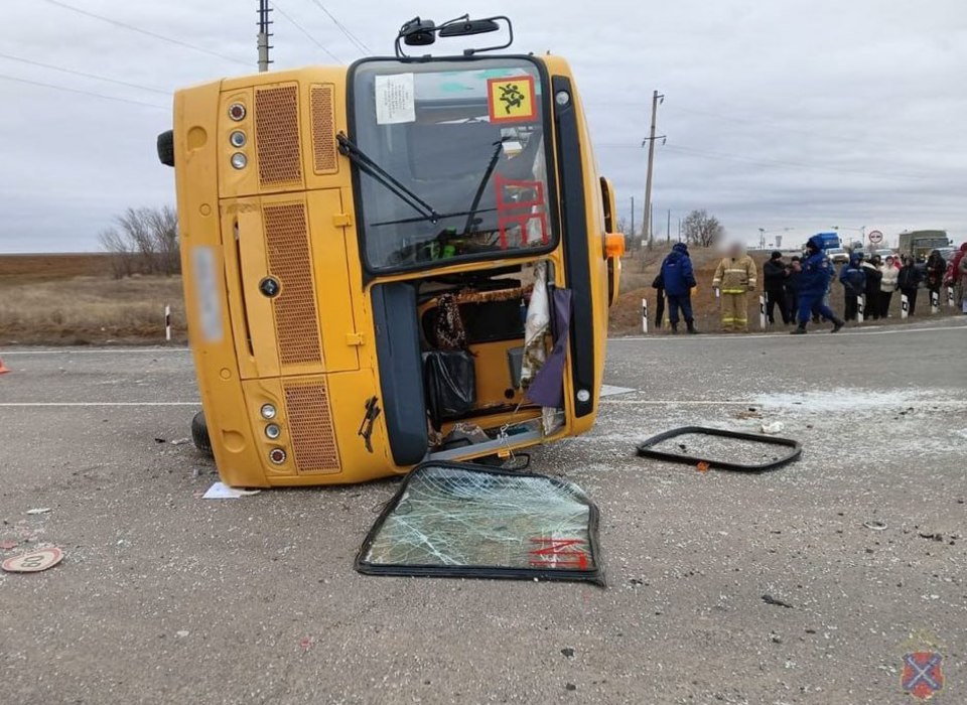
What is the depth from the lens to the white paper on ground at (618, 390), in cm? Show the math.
Edge pixels: (601, 387), (634, 392)
Physical size parallel to the image plane ≈ 35.8 cm
Apparent size = sqrt((634 - 601)^2 + (392 - 387)^2) = 33 px
Focal length ≈ 720 px
Depth = focal length * physical size / apparent size = 720 * 35.8 / 33 = 781.1 cm
